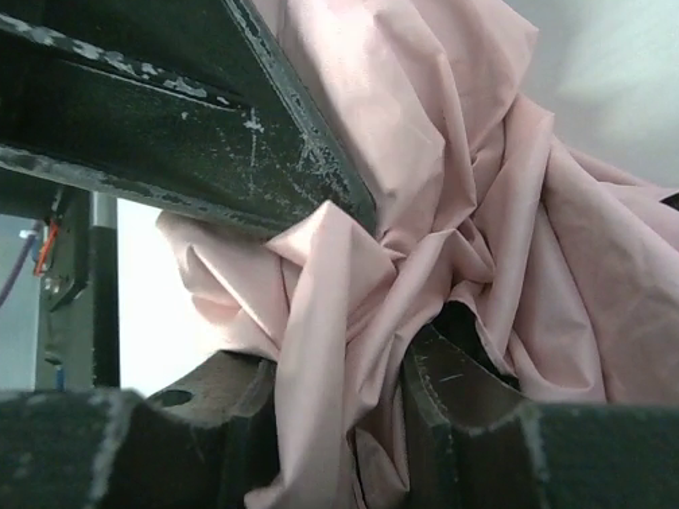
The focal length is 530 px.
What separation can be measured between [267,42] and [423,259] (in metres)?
0.059

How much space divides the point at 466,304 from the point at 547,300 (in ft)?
0.066

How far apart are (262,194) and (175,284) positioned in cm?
19.5

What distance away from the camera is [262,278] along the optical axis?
0.115 metres

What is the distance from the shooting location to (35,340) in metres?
0.451

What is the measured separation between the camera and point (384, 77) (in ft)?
0.394

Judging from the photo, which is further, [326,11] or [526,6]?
[526,6]

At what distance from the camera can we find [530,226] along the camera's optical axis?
12.9 cm

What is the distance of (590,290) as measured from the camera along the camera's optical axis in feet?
0.404

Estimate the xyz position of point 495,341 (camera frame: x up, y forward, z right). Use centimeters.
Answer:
(-2.0, 12.1, 3.6)

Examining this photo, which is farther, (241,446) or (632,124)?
(632,124)

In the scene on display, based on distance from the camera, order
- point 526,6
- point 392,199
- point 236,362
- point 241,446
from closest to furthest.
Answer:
point 241,446 < point 236,362 < point 392,199 < point 526,6

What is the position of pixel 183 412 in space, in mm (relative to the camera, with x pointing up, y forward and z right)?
(-20, 67, -20)

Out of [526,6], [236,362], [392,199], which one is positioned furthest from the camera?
[526,6]

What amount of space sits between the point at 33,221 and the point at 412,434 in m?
0.435

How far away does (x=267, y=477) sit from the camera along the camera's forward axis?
7.5 centimetres

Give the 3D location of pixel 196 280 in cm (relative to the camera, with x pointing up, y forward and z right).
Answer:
(-0.6, 11.8, -3.2)

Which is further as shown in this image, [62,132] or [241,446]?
[62,132]

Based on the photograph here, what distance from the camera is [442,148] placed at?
12.0 cm

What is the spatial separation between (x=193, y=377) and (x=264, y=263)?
0.036 metres

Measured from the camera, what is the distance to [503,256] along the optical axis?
0.419ft

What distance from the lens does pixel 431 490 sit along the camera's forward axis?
0.229 feet
